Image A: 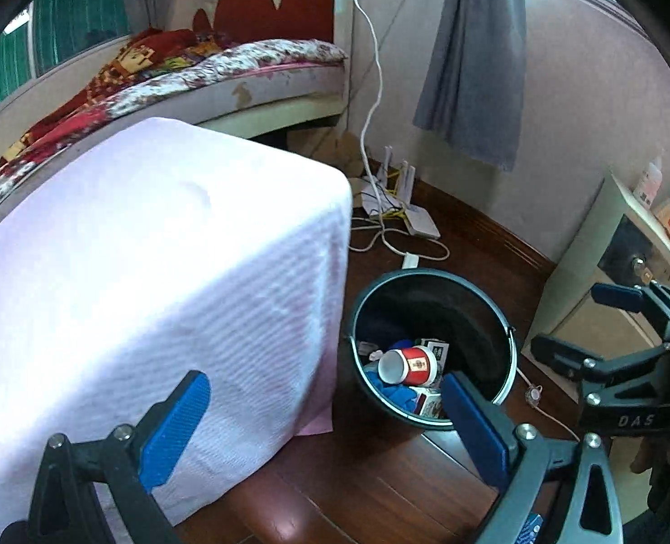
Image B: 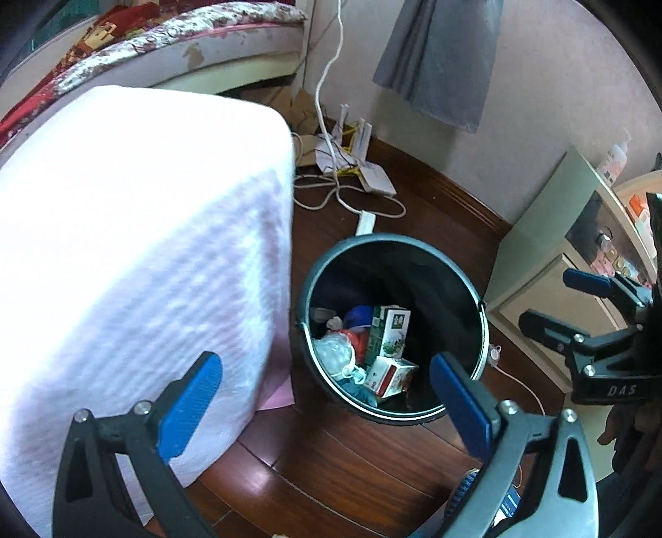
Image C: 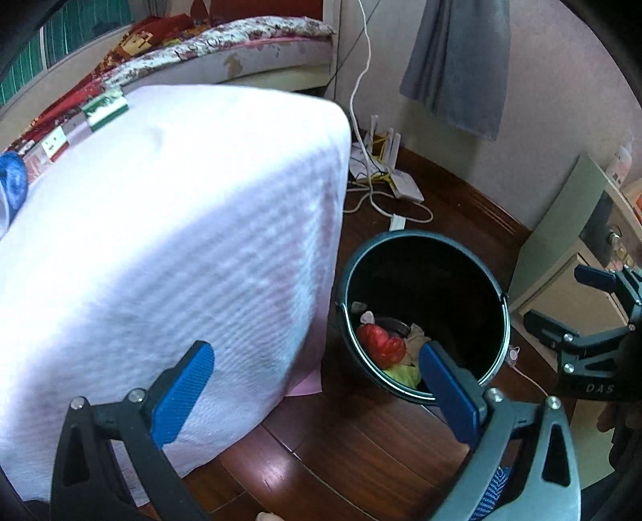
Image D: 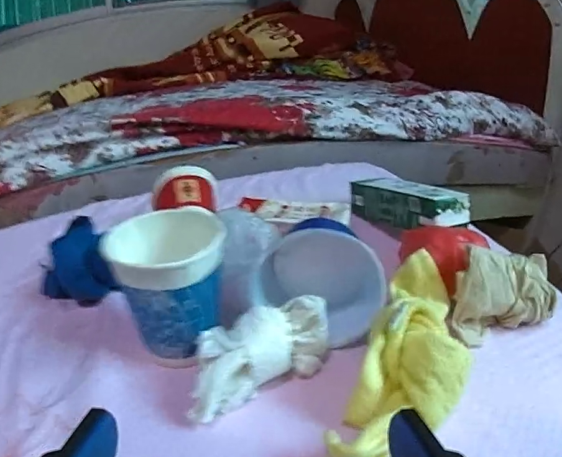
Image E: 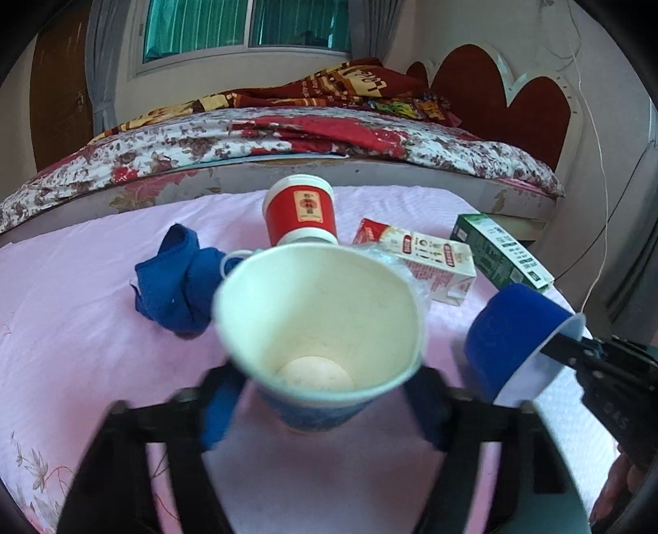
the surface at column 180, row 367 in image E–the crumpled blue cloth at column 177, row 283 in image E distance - 5.6 centimetres
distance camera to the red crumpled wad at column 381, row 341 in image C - 41.4 centimetres
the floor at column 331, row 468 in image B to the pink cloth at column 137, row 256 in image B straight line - 47.1 centimetres
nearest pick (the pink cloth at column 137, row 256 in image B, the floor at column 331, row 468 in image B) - the pink cloth
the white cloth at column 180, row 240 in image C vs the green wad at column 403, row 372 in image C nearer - the white cloth
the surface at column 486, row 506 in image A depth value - 33.5 centimetres
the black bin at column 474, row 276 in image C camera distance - 32.4 centimetres
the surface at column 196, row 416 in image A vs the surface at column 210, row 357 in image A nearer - the surface at column 196, row 416 in image A
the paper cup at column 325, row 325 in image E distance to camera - 12.7 centimetres
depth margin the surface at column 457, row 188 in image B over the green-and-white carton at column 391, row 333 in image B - 33.1 centimetres
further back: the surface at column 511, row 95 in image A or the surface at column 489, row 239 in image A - the surface at column 489, row 239 in image A
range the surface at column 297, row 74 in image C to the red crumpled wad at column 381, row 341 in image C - 87.4 centimetres
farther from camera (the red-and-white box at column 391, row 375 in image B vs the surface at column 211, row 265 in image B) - the red-and-white box at column 391, row 375 in image B
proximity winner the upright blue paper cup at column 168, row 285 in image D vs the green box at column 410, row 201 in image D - the upright blue paper cup
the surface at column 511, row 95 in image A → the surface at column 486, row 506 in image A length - 88.0 centimetres
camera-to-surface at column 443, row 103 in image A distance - 60.3 centimetres
